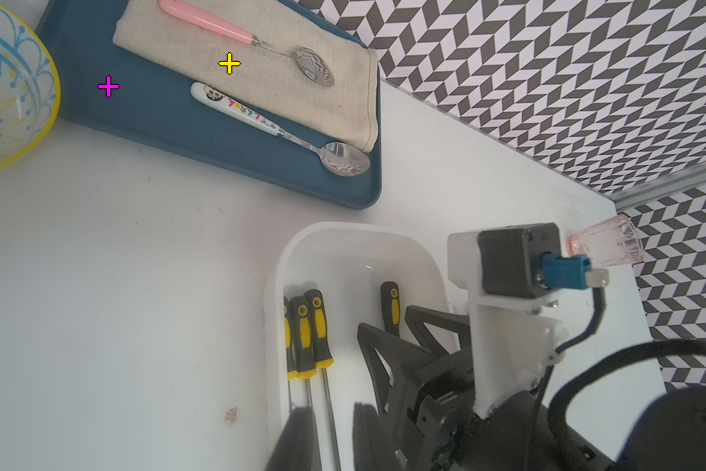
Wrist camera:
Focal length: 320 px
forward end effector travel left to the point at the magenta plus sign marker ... 23.7 cm
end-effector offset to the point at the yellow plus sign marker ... left by 8.2 cm, up by 7.7 cm, forward by 30.3 cm
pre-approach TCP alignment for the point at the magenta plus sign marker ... left by 17.4 cm, up by 6.3 cm
